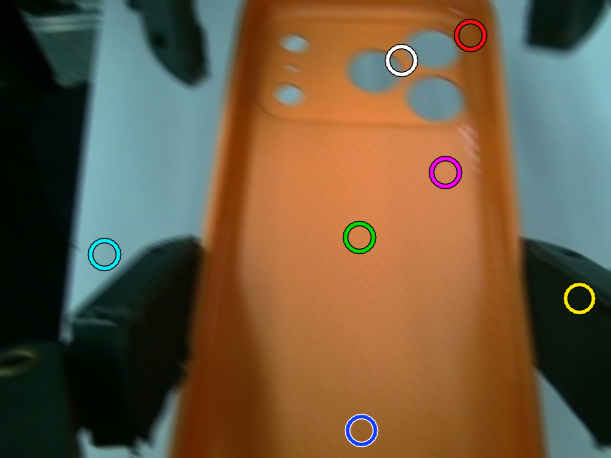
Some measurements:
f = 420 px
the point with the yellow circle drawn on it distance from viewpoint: 6.7 centimetres
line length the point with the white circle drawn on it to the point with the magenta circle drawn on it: 3.5 centimetres
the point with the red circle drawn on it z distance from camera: 11.1 centimetres
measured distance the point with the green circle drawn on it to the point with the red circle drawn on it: 6.6 centimetres
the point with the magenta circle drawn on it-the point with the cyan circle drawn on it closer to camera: The point with the magenta circle drawn on it
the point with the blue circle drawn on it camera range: 8.0 centimetres
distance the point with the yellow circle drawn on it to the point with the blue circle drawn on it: 4.6 centimetres
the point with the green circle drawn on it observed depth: 9.3 centimetres
